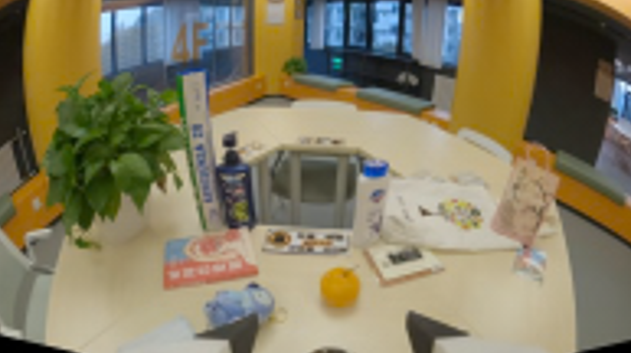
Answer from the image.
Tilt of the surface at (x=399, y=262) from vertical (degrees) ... 90 deg
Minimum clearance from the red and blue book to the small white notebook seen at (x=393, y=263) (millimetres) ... 235 mm
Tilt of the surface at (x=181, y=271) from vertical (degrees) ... 87 deg
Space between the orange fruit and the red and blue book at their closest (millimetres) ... 140 mm
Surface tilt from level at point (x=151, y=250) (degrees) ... 0 deg
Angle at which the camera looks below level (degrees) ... 28 deg
